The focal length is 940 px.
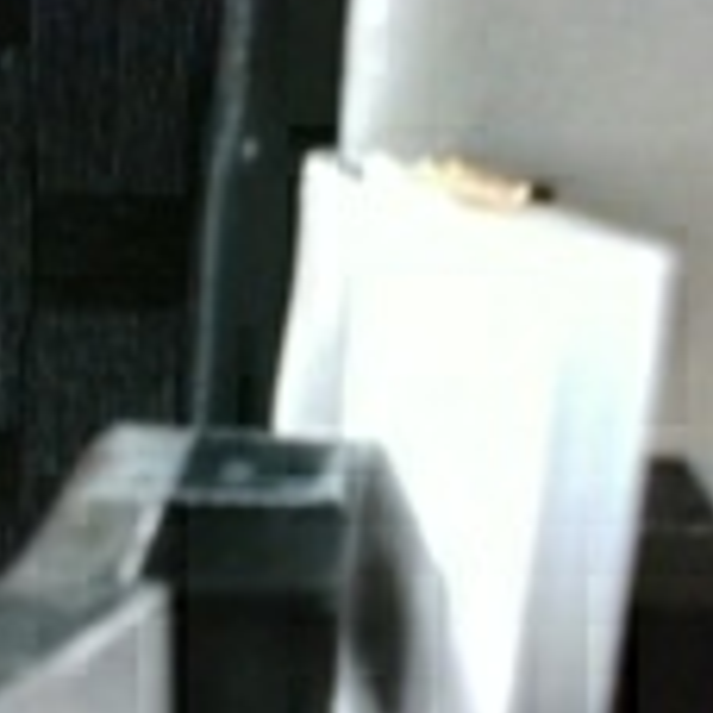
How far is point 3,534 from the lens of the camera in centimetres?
25.1

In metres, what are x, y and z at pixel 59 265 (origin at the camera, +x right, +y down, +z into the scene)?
(-0.068, -0.021, 0.224)

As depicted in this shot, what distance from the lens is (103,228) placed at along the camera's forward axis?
0.223 meters

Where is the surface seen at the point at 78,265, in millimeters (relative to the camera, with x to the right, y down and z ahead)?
(-65, -21, 225)

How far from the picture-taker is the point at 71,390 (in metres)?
0.239

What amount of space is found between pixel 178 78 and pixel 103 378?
0.076 meters

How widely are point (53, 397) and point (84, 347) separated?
16 mm

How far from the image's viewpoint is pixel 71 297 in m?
0.228

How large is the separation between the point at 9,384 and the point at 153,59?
0.279 ft

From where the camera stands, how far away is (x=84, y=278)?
8.93 inches

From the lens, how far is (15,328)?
0.228m

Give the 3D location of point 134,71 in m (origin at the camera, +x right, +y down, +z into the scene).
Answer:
(-0.047, -0.061, 0.209)

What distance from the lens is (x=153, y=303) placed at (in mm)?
235

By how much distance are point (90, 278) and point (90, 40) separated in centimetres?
5.3

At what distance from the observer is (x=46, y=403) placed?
239 millimetres

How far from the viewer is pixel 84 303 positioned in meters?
0.230
